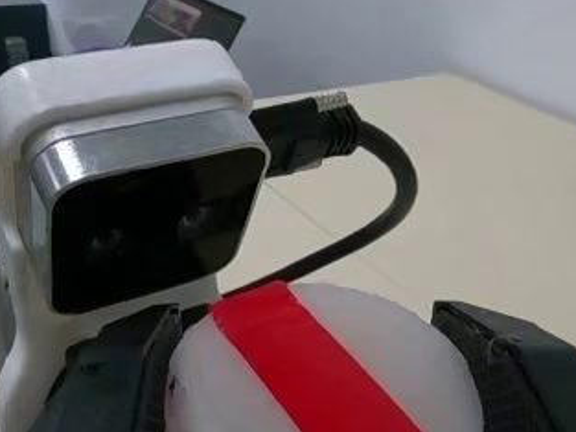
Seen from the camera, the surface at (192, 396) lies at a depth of 8.3 centimetres.
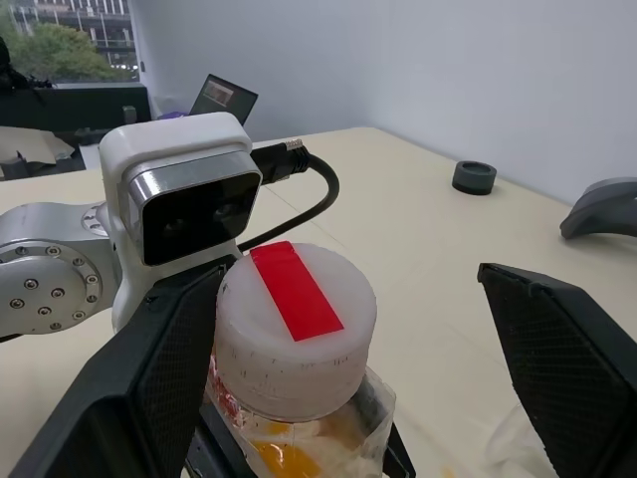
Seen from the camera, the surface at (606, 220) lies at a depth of 49.1 centimetres.
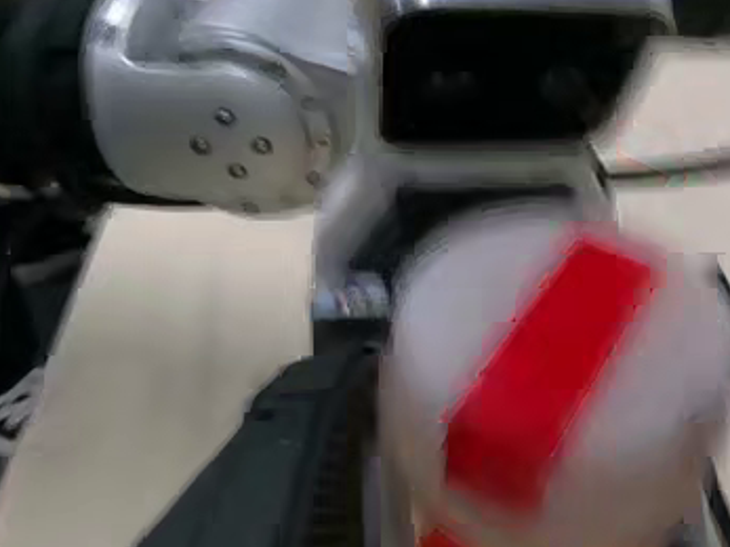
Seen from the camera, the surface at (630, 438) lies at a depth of 7.8 centimetres.
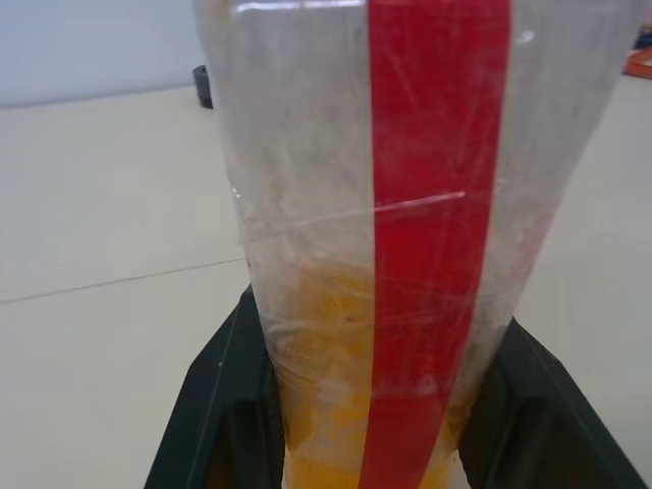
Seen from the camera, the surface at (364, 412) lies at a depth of 6.1 centimetres.
